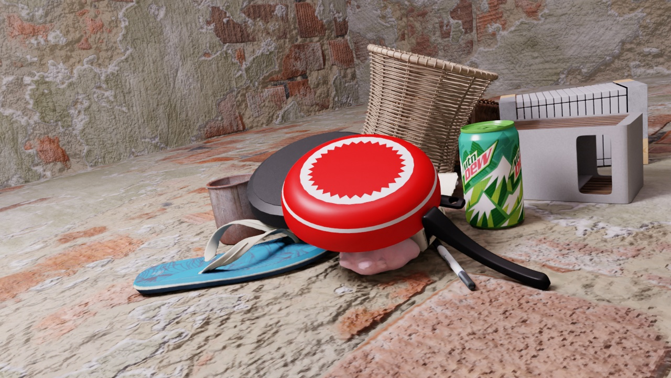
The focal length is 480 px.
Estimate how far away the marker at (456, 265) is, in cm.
59.1
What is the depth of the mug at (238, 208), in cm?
84.8
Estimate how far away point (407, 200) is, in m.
0.552
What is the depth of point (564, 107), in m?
0.890
